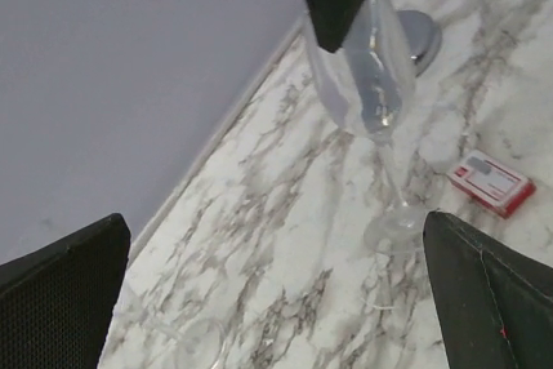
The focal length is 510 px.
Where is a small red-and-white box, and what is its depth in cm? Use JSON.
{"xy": [484, 177], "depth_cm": 44.0}
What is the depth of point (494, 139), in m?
0.479
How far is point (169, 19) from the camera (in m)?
0.744
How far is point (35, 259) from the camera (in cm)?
10.3
